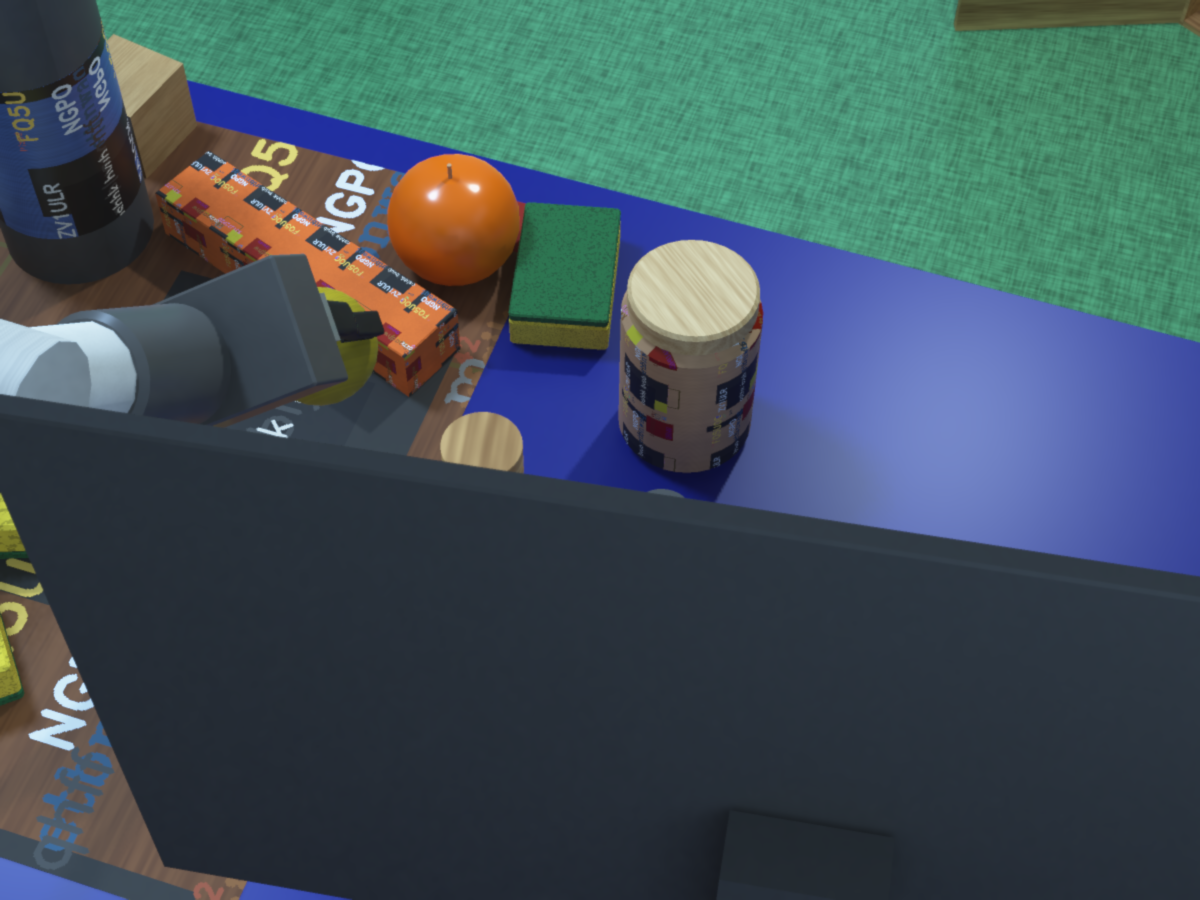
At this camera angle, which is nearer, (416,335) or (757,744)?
(757,744)

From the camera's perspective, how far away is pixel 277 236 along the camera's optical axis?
1114mm

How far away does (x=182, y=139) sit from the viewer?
120.8cm

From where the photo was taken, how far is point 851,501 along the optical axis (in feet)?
3.458

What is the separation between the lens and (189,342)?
779 mm

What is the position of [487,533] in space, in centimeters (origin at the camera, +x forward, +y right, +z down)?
(53.4, -3.1, 2.3)

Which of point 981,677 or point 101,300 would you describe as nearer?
point 981,677

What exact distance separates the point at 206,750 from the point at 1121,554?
0.549m

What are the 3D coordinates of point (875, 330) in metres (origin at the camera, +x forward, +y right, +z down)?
(1.124, 0.160, -0.070)

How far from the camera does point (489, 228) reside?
109.4 cm

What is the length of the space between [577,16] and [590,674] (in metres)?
2.058

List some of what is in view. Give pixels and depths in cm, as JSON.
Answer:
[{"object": "sponge", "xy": [565, 276], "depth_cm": 111.0}]

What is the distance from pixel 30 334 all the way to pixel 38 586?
373 millimetres

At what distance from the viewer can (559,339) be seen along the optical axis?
1107 mm

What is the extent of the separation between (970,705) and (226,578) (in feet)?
0.734

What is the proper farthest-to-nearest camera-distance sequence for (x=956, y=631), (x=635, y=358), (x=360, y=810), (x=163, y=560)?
(x=635, y=358), (x=360, y=810), (x=163, y=560), (x=956, y=631)

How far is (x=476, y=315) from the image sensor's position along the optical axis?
3.701 feet

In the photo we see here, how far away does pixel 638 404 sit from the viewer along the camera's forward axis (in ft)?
3.368
